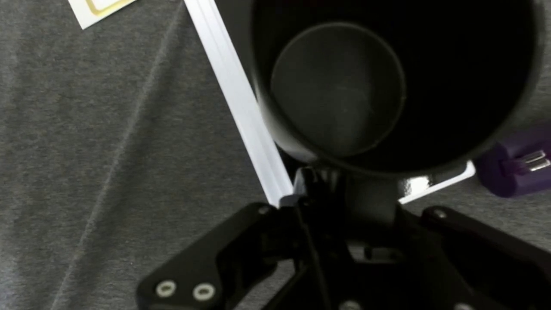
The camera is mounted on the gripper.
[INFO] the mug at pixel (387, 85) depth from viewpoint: 6 in.
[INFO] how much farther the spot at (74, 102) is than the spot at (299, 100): 2 in.
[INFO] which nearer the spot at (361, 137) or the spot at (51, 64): The spot at (361, 137).
